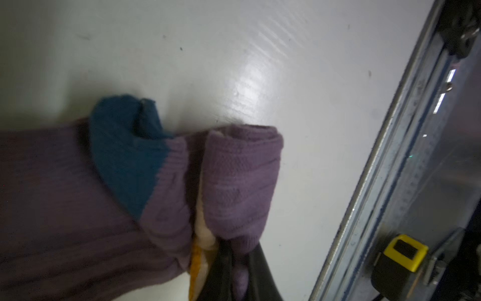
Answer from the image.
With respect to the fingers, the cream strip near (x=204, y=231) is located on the left.
